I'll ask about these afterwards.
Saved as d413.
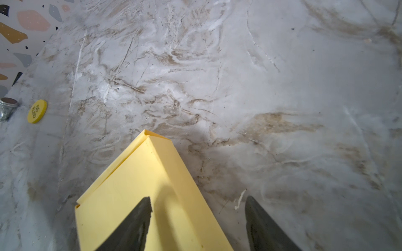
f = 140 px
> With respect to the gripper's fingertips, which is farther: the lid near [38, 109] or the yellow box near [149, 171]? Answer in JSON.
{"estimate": "lid"}
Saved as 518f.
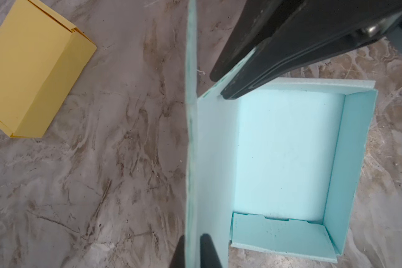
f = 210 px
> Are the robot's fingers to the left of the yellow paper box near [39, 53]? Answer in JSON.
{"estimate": false}
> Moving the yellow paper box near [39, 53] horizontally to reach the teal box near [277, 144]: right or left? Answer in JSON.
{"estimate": "right"}
